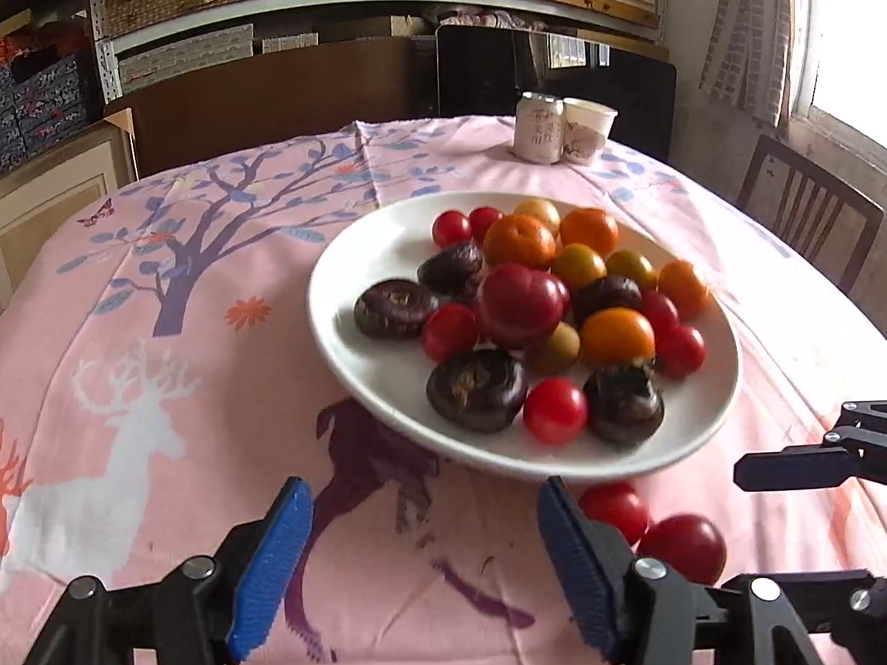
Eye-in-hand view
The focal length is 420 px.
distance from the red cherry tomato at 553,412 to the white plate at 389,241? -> Approx. 17.2 centimeters.
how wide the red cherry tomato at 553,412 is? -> Approx. 2.8 centimeters.
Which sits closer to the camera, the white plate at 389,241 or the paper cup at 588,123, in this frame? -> The white plate.
